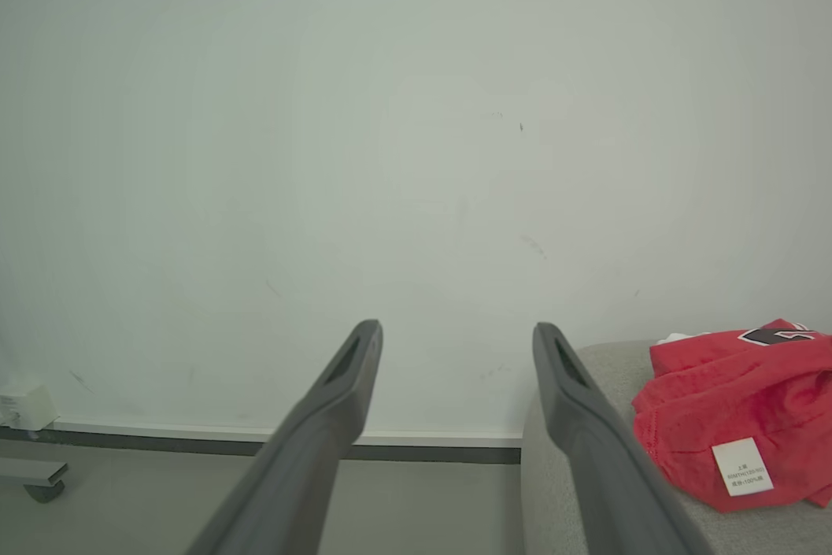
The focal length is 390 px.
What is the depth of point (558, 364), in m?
0.093
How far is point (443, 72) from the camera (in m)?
0.497
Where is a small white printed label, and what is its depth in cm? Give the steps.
Position in the image: (737, 457)
Edge pixels: (722, 476), (762, 460)
Size in the image = √((762 - 722)² + (476 - 460)²) = 43 px
Actual size ≈ 2.6 cm
Depth = focal length · actual size / size in the image = 390 · 2.6 / 43 = 23.6 cm
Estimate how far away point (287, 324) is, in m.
0.669
